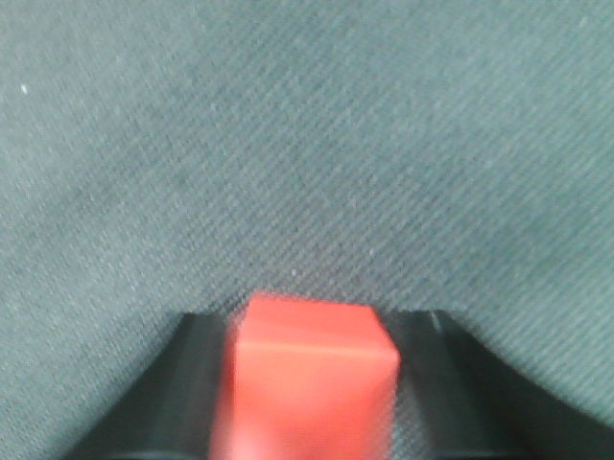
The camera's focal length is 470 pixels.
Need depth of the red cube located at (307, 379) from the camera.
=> 93 millimeters
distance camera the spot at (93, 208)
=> 132 millimeters
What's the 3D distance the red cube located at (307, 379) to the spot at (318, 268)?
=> 41 millimeters
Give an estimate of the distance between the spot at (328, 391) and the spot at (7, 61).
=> 121 millimeters
